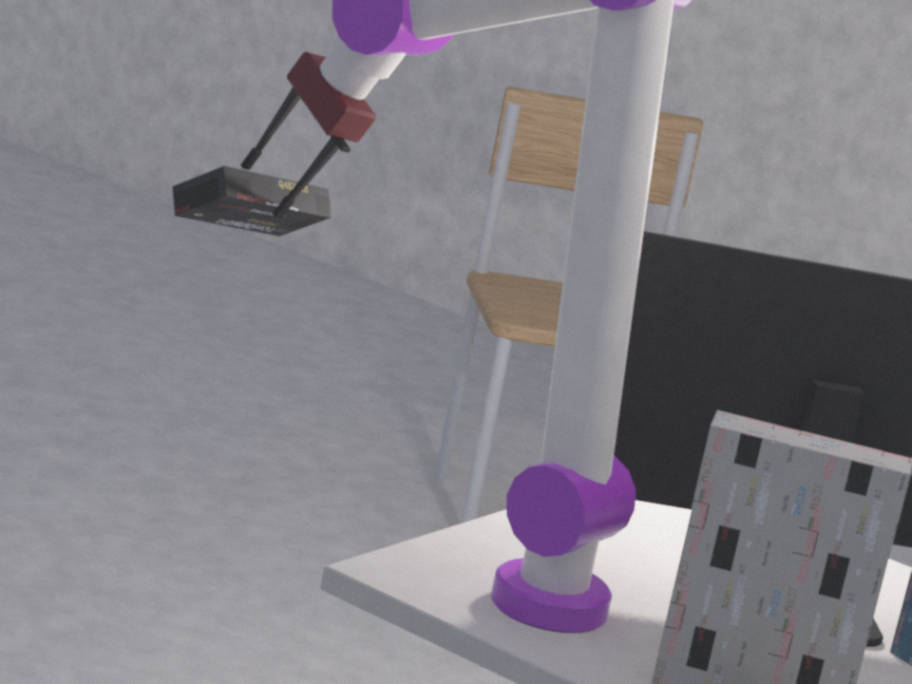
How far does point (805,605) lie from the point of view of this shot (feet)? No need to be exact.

around 7 feet

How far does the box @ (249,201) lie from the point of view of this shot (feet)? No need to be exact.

around 8 feet

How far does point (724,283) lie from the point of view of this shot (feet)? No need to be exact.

around 8 feet

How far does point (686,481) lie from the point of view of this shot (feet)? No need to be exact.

around 8 feet

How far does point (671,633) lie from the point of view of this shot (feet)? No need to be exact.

around 7 feet

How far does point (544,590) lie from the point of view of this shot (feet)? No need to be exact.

around 8 feet

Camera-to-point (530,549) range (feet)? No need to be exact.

around 8 feet

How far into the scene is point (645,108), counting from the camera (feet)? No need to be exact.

around 7 feet

